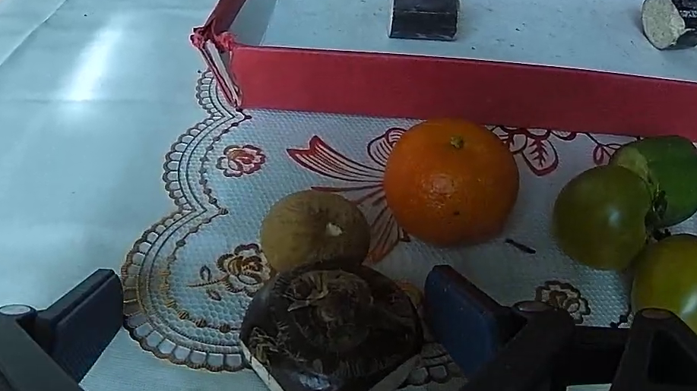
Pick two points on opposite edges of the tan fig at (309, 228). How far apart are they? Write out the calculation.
Actual size: about 3.1 cm
Edge pixels: (259, 235), (367, 222)
Size in the image = sqrt((367 - 259)^2 + (235 - 222)^2) = 109 px
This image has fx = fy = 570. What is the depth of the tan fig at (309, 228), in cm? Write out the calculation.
Depth = focal length * actual size / size in the image = 570 * 3.1 / 109 = 16.2 cm
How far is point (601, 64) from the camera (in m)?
0.26
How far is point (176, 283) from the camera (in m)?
0.17
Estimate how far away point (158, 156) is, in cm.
21.5
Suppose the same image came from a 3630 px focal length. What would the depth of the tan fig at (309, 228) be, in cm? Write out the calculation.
Depth = focal length * actual size / size in the image = 3630 * 3.1 / 109 = 103.2 cm
